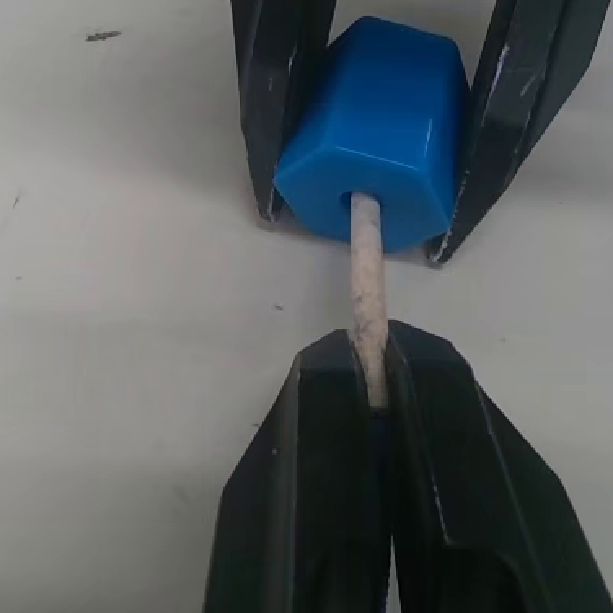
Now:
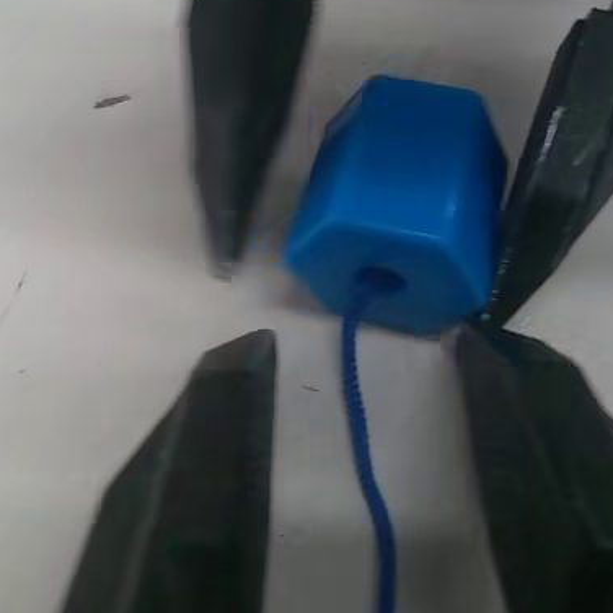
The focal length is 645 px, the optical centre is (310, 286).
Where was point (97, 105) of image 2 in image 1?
[89, 38]
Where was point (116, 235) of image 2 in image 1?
[108, 160]
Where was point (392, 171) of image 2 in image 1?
[364, 110]
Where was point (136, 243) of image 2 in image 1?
[126, 168]
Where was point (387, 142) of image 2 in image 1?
[361, 83]
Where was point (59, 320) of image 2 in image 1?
[54, 234]
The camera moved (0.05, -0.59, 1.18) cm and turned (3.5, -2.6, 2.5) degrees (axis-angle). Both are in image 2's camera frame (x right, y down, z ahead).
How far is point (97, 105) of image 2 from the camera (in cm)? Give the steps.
Same point in image 1: (89, 38)
Lens distortion: small
Corrected for the turn = (89, 38) rotated by (-3.5, 2.6, -2.5) degrees = (116, 94)
Disparity in x = 116 − 97 = 19 px
Pixels from centre = 116 − 310 = -194 px
Depth = (focal length × move right − pixels from centre × move ahead) / disparity = (645 × 0.05 − (-194) × 1.18) / 19 = (32.25 − (-228.92)) / 19 = 261.17 / 19 = 13.7 cm
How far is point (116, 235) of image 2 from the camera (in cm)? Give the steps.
Same point in image 1: (108, 160)
Lens distortion: small
Corrected for the turn = (108, 160) rotated by (-3.5, 2.6, -2.5) degrees = (137, 210)
Disparity in y = 210 − 235 = -25 px
Pixels from centre = 210 − 286 = -76 px
Depth = (focal length × move down − pixels from centre × move ahead) / disparity = (645 × (-0.59) − (-76) × 1.18) / (-25) = (-380.55 − (-89.68)) / (-25) = -290.87 / (-25) = 11.6 cm
